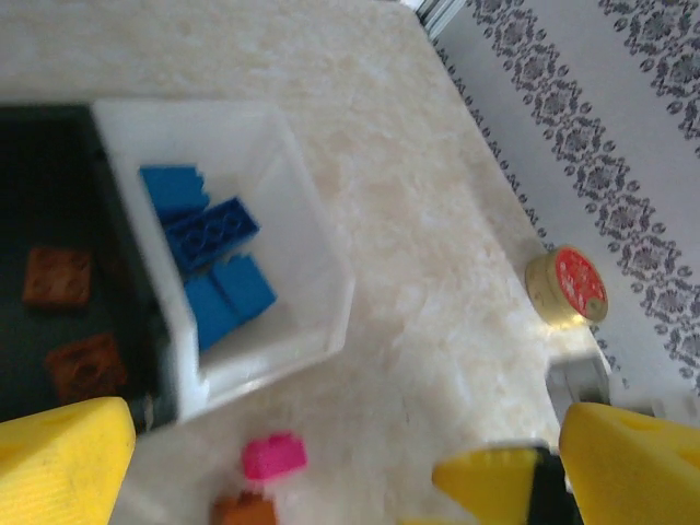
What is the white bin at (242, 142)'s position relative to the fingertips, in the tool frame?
77 mm left, 14 mm up and 256 mm forward, gripper frame.
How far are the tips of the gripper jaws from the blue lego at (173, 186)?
Close to 246 mm.
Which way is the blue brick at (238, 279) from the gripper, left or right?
Going by the photo, left.
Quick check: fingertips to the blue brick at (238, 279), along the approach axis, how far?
186 mm forward.
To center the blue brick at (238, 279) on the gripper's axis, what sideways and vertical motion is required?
In the gripper frame, pointing the fingers straight at the blue brick at (238, 279) calls for a shift of 72 mm left and 63 mm down.
